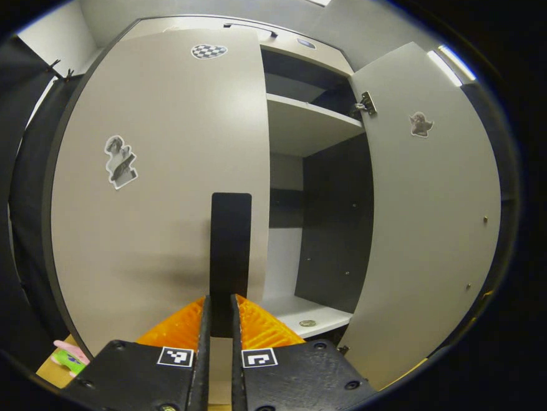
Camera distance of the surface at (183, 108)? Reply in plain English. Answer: In this image, the depth of the surface at (183, 108) is roughly 7.2 inches.
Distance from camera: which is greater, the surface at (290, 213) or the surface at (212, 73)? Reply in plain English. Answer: Of the surface at (290, 213) and the surface at (212, 73), the more remote from the camera is the surface at (290, 213).
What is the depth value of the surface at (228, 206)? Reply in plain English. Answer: From the lens, the surface at (228, 206) is about 6.1 inches away.
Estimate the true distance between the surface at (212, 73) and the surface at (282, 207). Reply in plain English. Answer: The straight-line distance between the surface at (212, 73) and the surface at (282, 207) is 16.6 inches.
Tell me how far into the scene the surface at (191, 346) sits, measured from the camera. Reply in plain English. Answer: The surface at (191, 346) sits 2.7 inches from the camera.
